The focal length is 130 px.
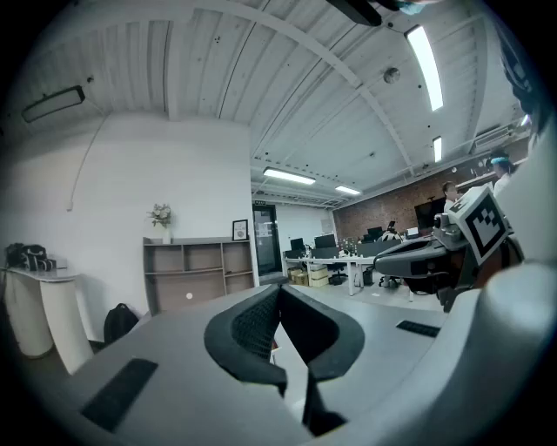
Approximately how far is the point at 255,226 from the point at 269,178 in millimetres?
1841

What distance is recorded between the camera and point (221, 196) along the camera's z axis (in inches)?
49.57

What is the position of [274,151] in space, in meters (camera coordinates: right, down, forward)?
(-0.077, -1.363, 2.376)

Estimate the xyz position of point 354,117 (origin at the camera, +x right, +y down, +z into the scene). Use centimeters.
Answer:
(122.4, -167.4, 160.6)

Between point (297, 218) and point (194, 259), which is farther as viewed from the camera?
point (297, 218)

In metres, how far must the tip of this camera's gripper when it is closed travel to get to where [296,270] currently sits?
4.084

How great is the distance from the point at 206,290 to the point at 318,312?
1.285 m

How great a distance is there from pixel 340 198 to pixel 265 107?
4593 millimetres

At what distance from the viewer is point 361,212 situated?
16.447 feet

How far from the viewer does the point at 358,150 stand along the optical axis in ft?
7.983

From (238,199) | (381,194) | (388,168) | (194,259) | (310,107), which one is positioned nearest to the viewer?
(194,259)

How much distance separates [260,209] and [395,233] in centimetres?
392.5

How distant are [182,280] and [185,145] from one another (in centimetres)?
135.3

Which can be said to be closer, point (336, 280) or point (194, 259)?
point (194, 259)

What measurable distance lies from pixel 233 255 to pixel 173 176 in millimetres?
976

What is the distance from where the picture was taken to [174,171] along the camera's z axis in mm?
1044

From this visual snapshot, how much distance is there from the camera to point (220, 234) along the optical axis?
118.3 cm

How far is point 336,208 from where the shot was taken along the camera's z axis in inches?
227.18

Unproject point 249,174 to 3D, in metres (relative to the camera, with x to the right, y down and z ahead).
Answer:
(-0.346, -0.551, 1.489)

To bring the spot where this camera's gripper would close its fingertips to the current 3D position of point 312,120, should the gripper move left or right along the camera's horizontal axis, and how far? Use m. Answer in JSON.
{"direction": "right", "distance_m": 0.515}

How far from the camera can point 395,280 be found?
2200 millimetres

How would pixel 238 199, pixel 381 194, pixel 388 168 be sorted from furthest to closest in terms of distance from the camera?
1. pixel 381 194
2. pixel 388 168
3. pixel 238 199

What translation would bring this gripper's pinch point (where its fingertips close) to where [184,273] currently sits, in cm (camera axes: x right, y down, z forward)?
(-80.9, 40.1, 83.0)

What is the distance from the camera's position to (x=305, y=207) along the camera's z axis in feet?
17.886

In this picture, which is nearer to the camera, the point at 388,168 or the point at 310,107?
the point at 310,107

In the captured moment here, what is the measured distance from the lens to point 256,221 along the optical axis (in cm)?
447.2

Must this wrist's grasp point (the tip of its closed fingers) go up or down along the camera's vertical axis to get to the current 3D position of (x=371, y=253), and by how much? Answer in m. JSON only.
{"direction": "down", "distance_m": 0.552}
